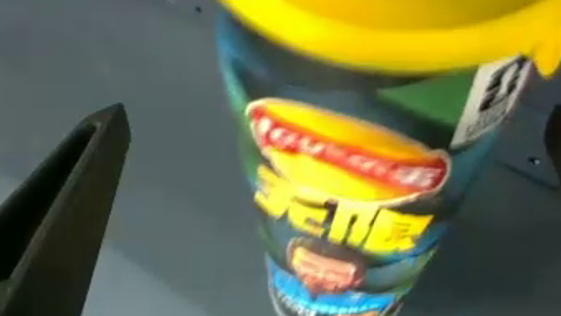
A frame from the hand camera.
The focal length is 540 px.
Query: Would pixel [401, 139] be farther from the viewpoint than the shelf can located at [354, 234]?
Result: no
Query: Pixel [404, 5] to pixel [442, 136], how far?
Result: 3.1 centimetres
Query: does pixel [262, 270] sit closer to the lens than pixel [305, 106] does
Result: no
